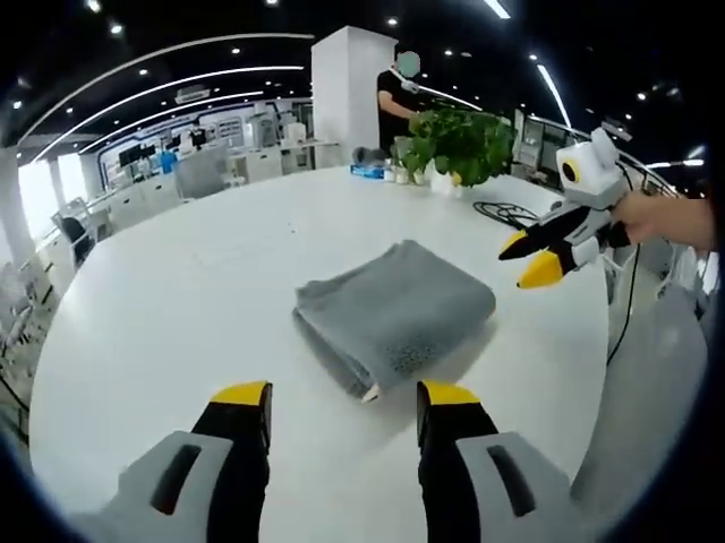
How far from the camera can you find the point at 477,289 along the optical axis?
9.80 inches

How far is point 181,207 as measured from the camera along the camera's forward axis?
0.718 metres

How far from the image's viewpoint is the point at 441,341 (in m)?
0.210

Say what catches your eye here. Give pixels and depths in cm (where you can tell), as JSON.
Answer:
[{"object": "black cable", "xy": [504, 213]}, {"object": "grey towel", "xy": [394, 310], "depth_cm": 23.9}, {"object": "white table", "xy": [169, 293], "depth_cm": 31.2}, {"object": "potted green plant", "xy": [459, 141], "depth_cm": 56.5}, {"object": "person", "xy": [395, 103], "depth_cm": 122.9}]

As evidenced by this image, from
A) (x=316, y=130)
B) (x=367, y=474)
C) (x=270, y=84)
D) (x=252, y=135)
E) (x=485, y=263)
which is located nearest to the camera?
(x=367, y=474)

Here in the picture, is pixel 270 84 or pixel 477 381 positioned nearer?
pixel 477 381

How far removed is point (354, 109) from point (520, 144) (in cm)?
492.1

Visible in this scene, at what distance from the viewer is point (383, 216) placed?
0.547 m

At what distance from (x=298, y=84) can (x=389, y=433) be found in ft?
23.050

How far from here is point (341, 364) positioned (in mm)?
227

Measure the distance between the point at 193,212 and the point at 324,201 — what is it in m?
0.453

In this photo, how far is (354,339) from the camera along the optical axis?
214 millimetres

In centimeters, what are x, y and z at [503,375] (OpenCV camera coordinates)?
(16.0, 10.6, 20.5)

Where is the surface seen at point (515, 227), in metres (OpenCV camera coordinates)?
(0.437, -0.130, 0.534)

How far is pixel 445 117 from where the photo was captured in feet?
1.842

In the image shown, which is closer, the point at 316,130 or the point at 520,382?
the point at 520,382

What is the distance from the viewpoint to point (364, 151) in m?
0.895

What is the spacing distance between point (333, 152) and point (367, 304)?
342.7 centimetres
